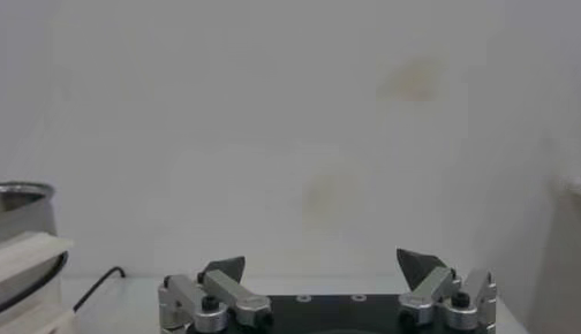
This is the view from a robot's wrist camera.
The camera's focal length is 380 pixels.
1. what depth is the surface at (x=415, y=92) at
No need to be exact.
roughly 573mm
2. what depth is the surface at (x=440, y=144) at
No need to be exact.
roughly 584mm
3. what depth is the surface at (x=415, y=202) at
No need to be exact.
roughly 605mm
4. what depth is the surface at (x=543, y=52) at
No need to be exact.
roughly 544mm
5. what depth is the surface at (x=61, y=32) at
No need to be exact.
roughly 613mm
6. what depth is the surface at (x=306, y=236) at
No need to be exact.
roughly 634mm
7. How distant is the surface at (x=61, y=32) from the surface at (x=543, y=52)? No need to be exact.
roughly 740mm
